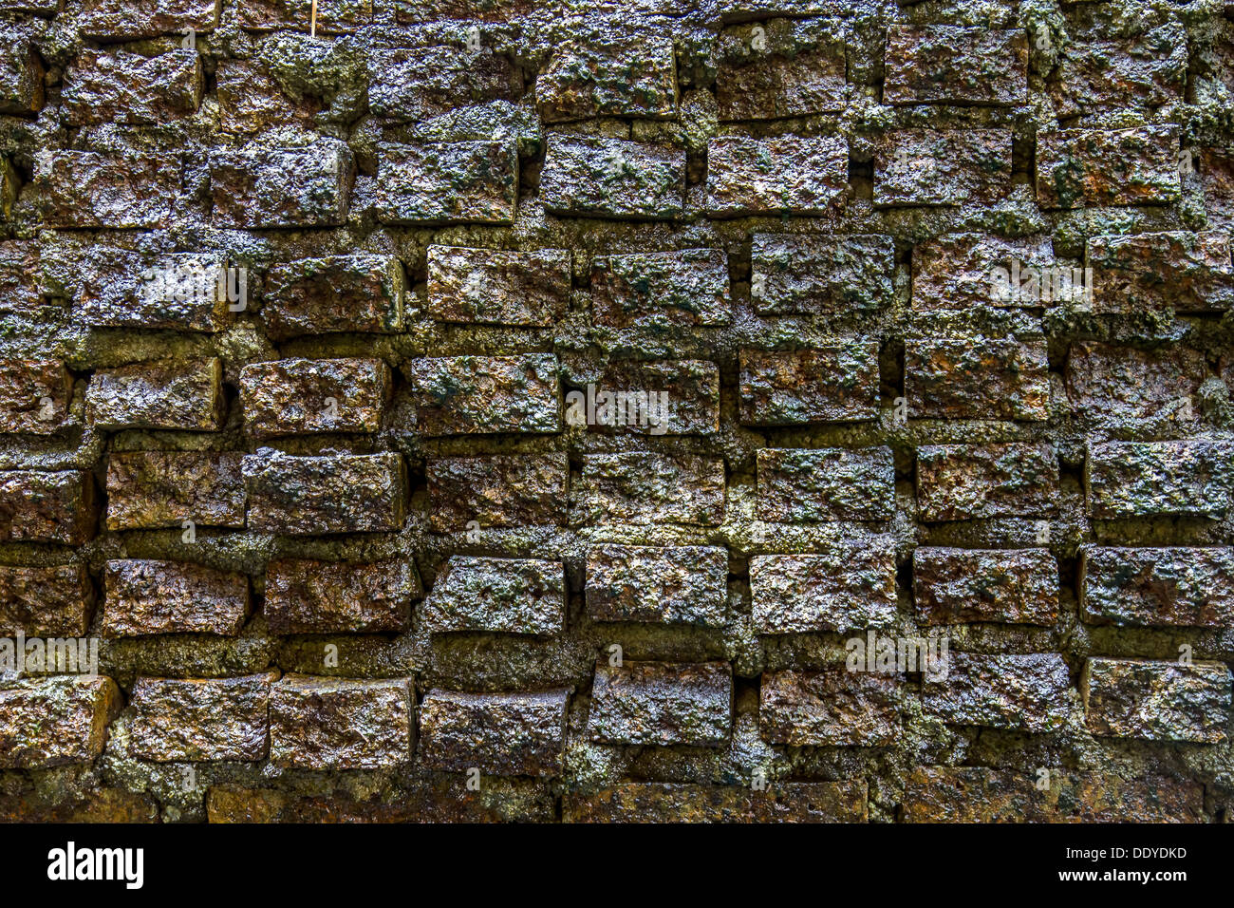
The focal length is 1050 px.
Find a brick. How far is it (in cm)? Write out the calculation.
Location: (720, 804)
Edges: (566, 804), (864, 802)
Size in the image = √((864 − 566)² + (804 − 802)²) = 298 px
Actual size ≈ 21.2 cm
Distance = focal length × actual size / size in the image = 1050 × 21.2 / 298 = 74.7 cm
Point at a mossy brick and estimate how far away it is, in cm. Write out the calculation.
Location: (172, 598)
Edges: (106, 596), (248, 602)
Size in the image = √((248 − 106)² + (602 − 596)²) = 142 px
Actual size ≈ 10.4 cm
Distance = focal length × actual size / size in the image = 1050 × 10.4 / 142 = 76.9 cm
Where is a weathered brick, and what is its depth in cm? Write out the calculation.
Location: (325, 493)
Edges: (248, 492), (405, 494)
Size in the image = √((405 − 248)² + (494 − 492)²) = 157 px
Actual size ≈ 11.2 cm
Distance = focal length × actual size / size in the image = 1050 × 11.2 / 157 = 74.9 cm
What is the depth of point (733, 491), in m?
0.752
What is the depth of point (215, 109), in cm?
78.5
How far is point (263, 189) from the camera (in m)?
0.763
